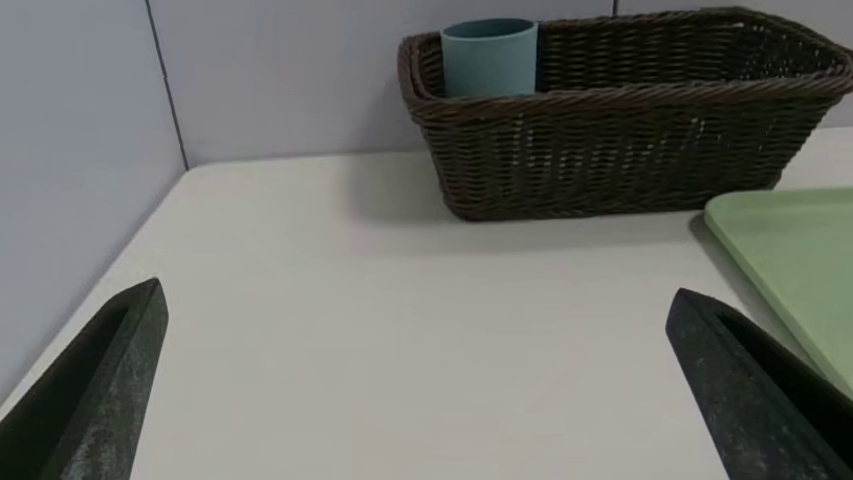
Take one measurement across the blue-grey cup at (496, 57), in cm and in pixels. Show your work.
True size: about 6.7 cm
Edge pixels: (444, 61), (536, 55)
Apparent size = sqrt((536 - 444)^2 + (61 - 55)^2) = 92 px
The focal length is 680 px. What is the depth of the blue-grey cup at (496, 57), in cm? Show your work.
Distance = focal length * true size / apparent size = 680 * 6.7 / 92 = 49.5 cm
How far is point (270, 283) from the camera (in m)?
0.459
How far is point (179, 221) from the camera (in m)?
0.560
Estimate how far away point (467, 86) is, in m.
0.500
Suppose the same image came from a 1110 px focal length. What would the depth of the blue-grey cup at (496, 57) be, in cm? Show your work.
Distance = focal length * true size / apparent size = 1110 * 6.7 / 92 = 80.8 cm
